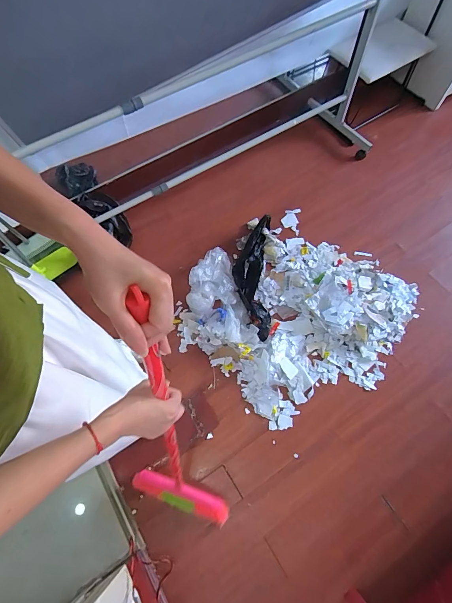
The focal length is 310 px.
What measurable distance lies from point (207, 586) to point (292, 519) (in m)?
0.33

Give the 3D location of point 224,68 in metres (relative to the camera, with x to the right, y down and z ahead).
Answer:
(-0.005, -0.862, 1.159)

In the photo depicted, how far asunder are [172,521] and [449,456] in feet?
3.30

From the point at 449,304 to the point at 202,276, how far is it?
1038 mm

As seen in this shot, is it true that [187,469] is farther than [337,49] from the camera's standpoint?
No

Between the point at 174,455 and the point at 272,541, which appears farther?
the point at 272,541

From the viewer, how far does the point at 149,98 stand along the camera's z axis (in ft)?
3.21

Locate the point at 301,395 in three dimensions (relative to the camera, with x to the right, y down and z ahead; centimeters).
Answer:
(28.3, 35.5, 118.0)

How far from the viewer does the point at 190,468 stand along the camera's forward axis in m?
1.09

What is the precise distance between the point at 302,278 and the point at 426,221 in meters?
0.71

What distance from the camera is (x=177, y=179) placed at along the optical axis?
1.30 meters

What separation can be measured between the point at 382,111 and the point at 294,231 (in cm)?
95.7

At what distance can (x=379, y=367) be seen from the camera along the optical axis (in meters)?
1.22

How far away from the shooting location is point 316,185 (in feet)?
5.30

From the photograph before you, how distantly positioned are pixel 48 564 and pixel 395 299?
153.9cm

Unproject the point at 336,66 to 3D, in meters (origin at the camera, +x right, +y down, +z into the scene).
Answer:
(0.549, -1.166, 1.559)

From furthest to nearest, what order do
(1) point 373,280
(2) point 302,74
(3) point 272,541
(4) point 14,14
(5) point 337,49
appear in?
(2) point 302,74 > (5) point 337,49 > (1) point 373,280 > (3) point 272,541 > (4) point 14,14

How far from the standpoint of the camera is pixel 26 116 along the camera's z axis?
912 millimetres

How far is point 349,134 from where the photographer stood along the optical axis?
1.59 m

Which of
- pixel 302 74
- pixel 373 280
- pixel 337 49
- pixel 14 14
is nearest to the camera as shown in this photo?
pixel 14 14

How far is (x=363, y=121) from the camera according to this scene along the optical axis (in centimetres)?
172.6

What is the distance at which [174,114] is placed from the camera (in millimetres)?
1245

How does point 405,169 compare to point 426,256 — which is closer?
point 426,256
